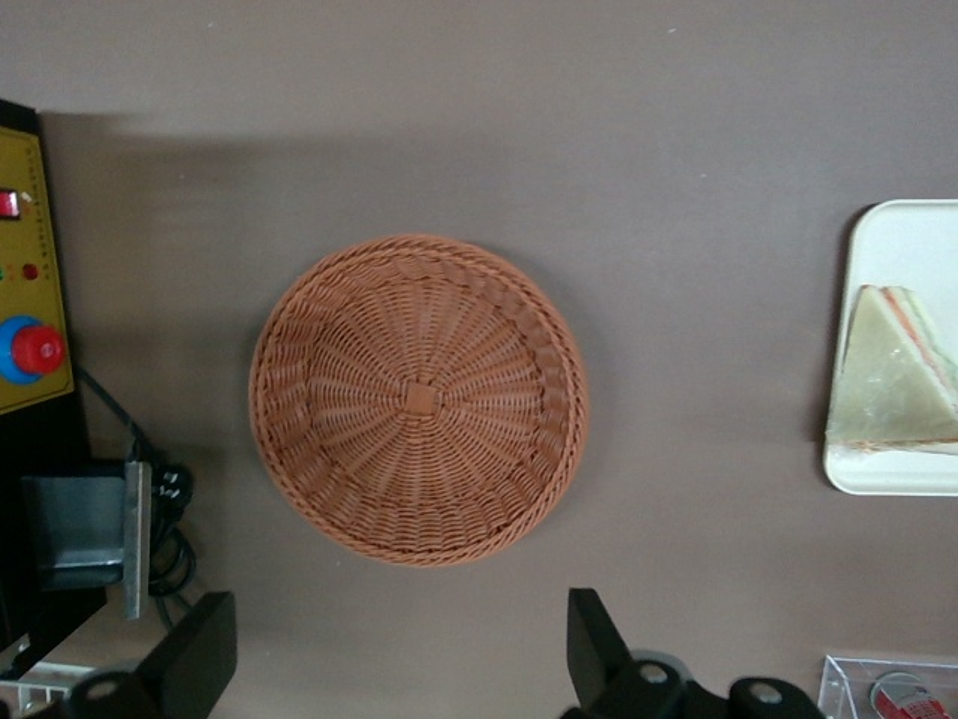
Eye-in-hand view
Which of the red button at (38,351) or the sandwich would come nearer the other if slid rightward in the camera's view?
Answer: The red button
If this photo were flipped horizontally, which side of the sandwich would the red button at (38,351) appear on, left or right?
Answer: Right
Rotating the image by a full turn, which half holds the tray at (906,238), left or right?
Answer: Right
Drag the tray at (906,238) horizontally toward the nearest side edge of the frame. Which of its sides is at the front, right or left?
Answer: Right
